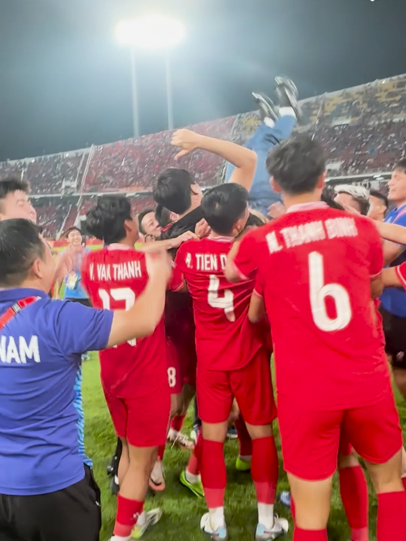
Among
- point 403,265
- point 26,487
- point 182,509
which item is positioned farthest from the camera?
point 182,509

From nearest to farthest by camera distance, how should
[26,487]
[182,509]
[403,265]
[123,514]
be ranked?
[26,487]
[403,265]
[123,514]
[182,509]

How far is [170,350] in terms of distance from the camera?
2066 mm

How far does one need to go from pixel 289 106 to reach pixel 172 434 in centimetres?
185

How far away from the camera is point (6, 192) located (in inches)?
82.5

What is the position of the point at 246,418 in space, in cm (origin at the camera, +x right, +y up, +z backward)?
(16, -53, -164)

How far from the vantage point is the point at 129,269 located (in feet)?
5.25

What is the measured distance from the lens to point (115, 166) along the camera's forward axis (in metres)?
2.90

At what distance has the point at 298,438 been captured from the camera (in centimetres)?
117

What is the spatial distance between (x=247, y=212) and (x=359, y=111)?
4.25 feet

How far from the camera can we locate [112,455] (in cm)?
239

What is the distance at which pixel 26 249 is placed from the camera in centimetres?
109

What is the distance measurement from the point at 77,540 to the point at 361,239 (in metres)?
0.99

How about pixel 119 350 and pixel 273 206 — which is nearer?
pixel 119 350

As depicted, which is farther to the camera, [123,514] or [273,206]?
[273,206]

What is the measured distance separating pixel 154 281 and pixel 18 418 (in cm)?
45

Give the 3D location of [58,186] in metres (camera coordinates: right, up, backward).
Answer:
(-0.98, 0.57, -3.10)

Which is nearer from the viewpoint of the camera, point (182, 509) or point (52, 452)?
point (52, 452)

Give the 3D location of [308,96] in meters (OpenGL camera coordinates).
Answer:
(0.55, 0.92, -2.39)

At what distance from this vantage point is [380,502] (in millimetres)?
1215

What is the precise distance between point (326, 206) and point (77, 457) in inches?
35.2

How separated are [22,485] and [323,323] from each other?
31.6 inches

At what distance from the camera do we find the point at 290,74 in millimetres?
2402
